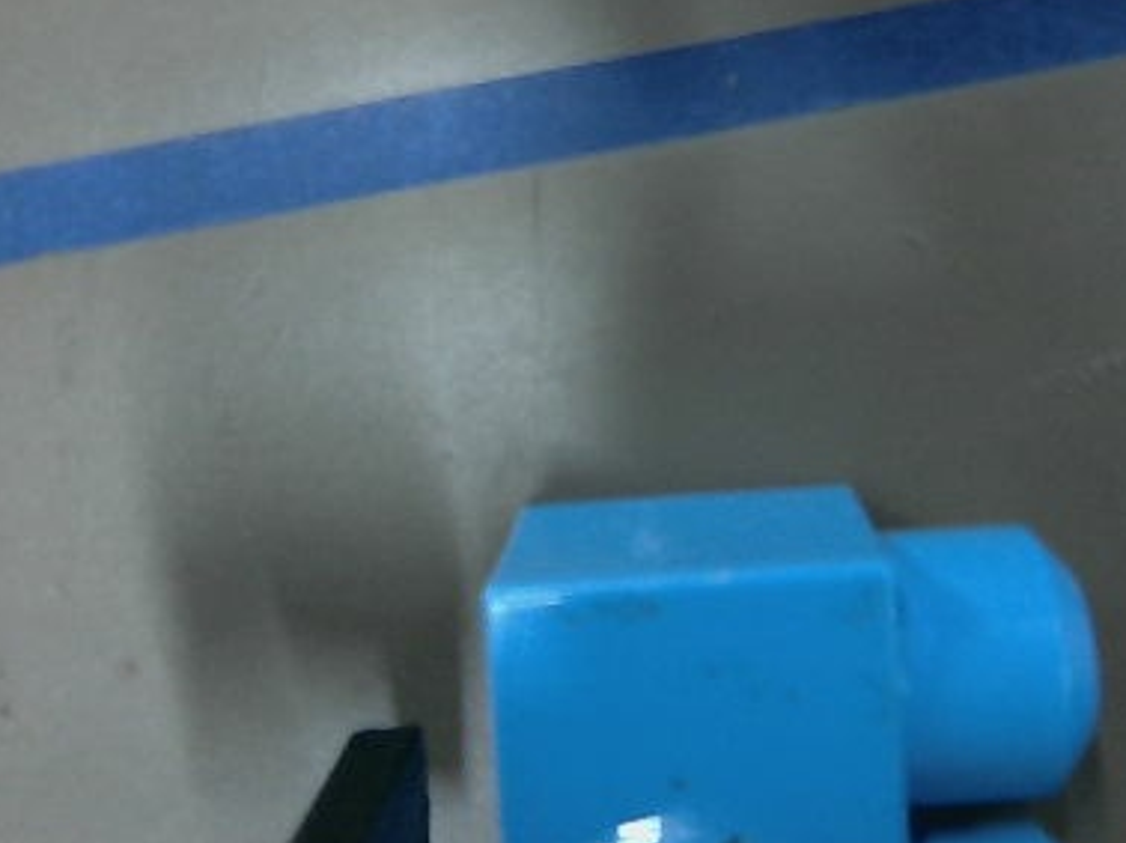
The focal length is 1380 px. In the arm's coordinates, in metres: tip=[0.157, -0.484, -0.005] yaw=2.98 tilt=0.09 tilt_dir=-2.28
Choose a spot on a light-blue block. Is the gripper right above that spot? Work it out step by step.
Light-blue block: at (740, 728)
Spot straight below the gripper: (853, 751)
Error right in the image ≈ -0.014 m
Error up in the image ≈ 0.016 m
Image right, in the arm's axes = (cos(yaw), sin(yaw)) = (cos(2.98), sin(2.98)) = (-0.987, 0.161)
Image up, in the arm's axes = (-sin(yaw), cos(yaw)) = (-0.161, -0.987)
Move = error right × image right + error up × image up = -0.014 × (-0.987, 0.161) + 0.016 × (-0.161, -0.987) = (0.011, -0.018) m
New position = tip + move = (0.157, -0.484) + (0.011, -0.018) = (0.168, -0.502) m
Length of the move = √(0.011² + (-0.018)²) = 0.021 m
Lined up (within 0.02 m)? 0.021 ≥ 0.02, so no
